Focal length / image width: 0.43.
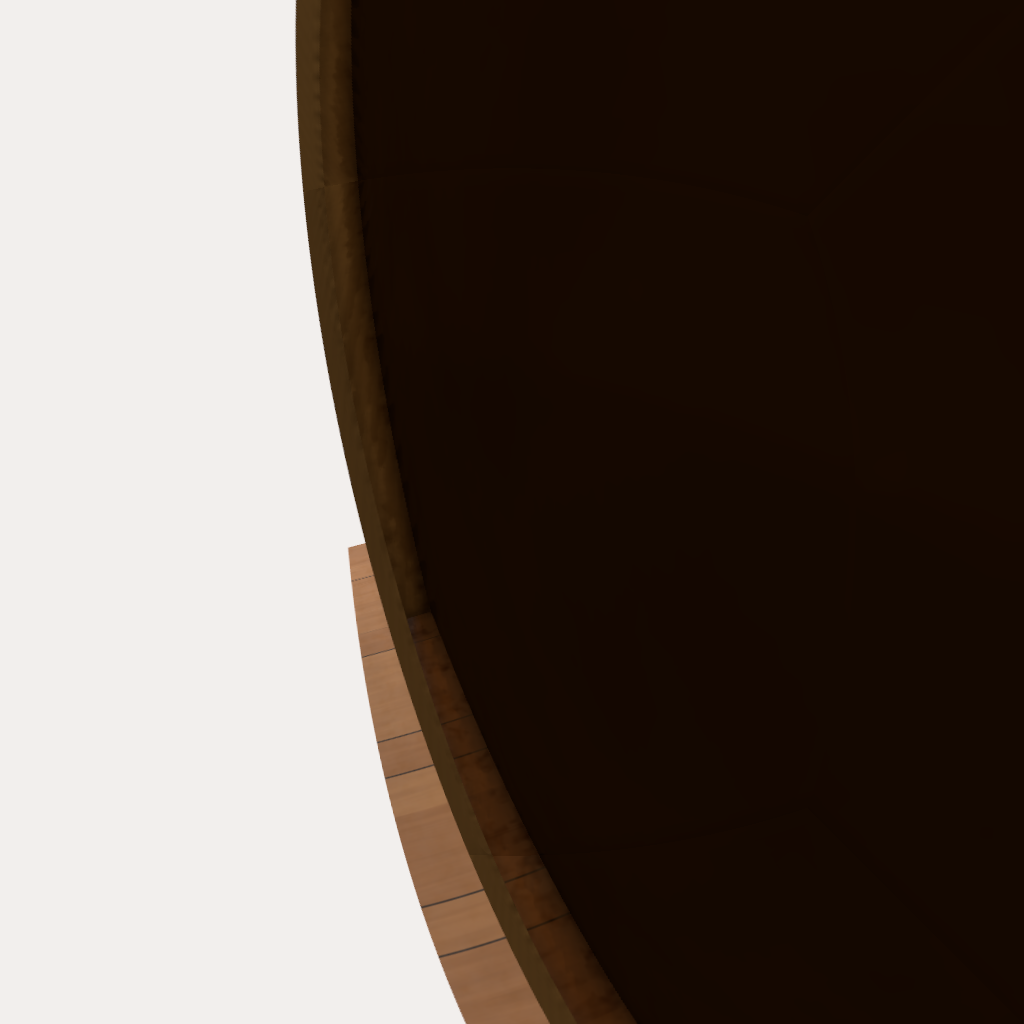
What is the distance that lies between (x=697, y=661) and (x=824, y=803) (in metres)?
0.077

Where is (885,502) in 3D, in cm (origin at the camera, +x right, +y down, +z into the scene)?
(8.4, -0.2, 7.3)

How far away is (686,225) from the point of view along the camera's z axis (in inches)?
4.09

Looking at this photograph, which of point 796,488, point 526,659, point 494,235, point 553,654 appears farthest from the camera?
point 526,659

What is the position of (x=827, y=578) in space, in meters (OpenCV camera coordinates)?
(0.082, 0.017, 0.093)

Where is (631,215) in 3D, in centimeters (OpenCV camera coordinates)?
(4.1, -10.3, 12.3)

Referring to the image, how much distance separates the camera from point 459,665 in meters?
1.130

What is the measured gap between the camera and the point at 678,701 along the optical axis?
0.173 meters

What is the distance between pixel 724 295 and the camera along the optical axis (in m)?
0.102

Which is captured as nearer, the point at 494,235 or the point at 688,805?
the point at 688,805

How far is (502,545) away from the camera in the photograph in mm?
390

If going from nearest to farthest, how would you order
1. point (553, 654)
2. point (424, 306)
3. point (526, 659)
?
1. point (553, 654)
2. point (526, 659)
3. point (424, 306)

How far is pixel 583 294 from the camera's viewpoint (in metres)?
0.168

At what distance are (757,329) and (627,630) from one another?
0.154 metres

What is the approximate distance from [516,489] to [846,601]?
245 millimetres

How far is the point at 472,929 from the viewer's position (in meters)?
0.627

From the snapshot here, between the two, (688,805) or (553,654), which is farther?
(553,654)

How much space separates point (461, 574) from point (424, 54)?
673mm

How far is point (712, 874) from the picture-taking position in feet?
0.523

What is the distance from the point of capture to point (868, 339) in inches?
2.62

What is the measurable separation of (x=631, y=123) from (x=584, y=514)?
0.179 metres

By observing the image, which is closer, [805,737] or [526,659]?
[805,737]

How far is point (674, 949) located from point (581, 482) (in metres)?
0.388
